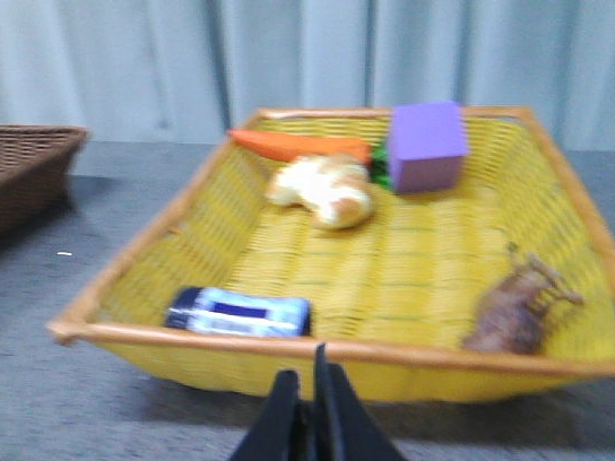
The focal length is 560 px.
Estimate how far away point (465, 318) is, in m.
0.365
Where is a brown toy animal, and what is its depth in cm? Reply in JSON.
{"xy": [511, 313], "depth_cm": 30.4}
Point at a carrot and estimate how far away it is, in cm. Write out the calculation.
Pixel: (277, 146)
Edge pixels: (238, 143), (370, 153)
Apparent size = sqrt((370 - 238)**2 + (153 - 143)**2) = 132 px
Physical size ~ 12.9 cm
Distance from the camera = focal length * physical size / apparent size = 560 * 12.9 / 132 = 54.7 cm
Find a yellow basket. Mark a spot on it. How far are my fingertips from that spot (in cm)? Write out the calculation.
Where the fingertips would meet: pixel (314, 410), depth ~ 11.7 cm
Yellow basket: pixel (396, 283), depth ~ 41.0 cm
Forward = object depth - fingertip depth = 41.0 - 11.7 = 29.3 cm
Right of the fingertips ~ 6.8 cm
Down from the fingertips ~ -1.4 cm
Straight-line distance = sqrt(forward**2 + right**2 + down**2) = sqrt(29.3**2 + 6.8**2 + (-1.4)**2) = 30.1 cm
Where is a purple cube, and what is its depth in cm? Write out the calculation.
Pixel: (429, 140)
Edge pixels: (424, 103), (430, 190)
Apparent size = sqrt((430 - 424)**2 + (190 - 103)**2) = 87 px
Physical size ~ 8.0 cm
Distance from the camera = focal length * physical size / apparent size = 560 * 8.0 / 87 = 51.5 cm
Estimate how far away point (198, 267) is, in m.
0.409
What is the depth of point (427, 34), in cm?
66.8
